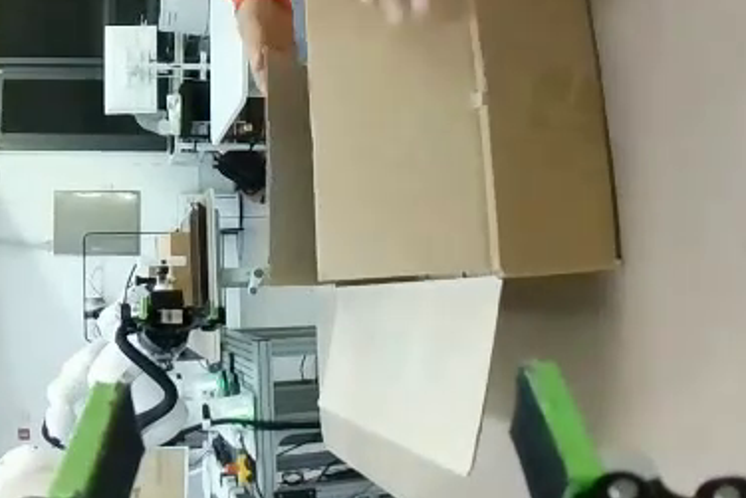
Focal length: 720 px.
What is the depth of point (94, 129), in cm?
525.6
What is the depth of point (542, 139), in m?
0.456
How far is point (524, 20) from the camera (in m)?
0.468
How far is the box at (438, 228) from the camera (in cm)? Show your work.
Physical size ≈ 30.9 cm
Opposite edges: (420, 20), (461, 472)
Size in the image = √((461 − 420)² + (472 − 20)²) = 454 px
Depth = focal length × physical size ÷ size in the image = 720 × 30.9 ÷ 454 = 49.0 cm
